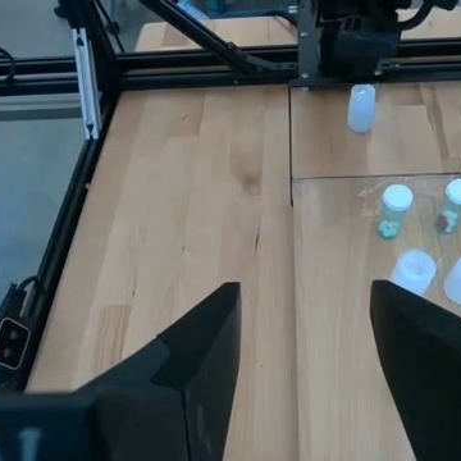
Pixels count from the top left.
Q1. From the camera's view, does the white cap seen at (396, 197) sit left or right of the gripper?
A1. right

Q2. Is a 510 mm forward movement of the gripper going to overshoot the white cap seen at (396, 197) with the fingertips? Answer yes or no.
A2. Yes.

